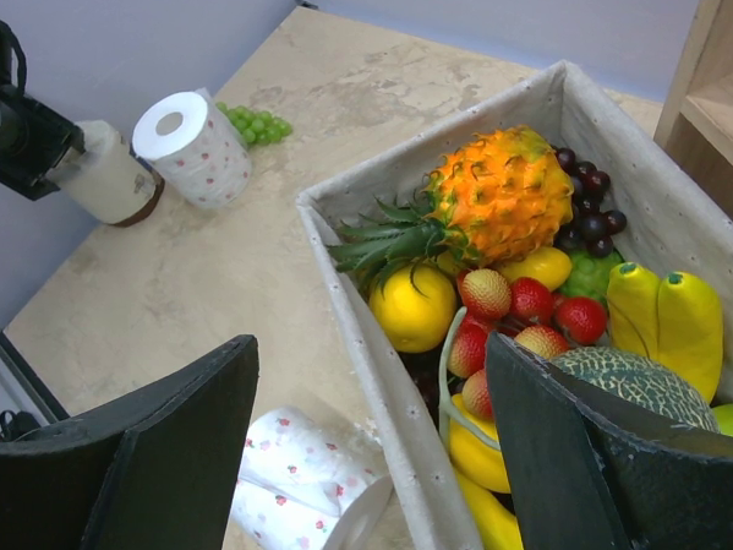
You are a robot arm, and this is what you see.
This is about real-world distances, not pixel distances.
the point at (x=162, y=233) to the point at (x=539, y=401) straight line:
26.9 inches
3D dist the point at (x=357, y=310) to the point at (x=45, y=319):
22.0 inches
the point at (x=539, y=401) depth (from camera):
3.9 inches
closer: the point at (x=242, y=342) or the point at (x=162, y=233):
the point at (x=242, y=342)
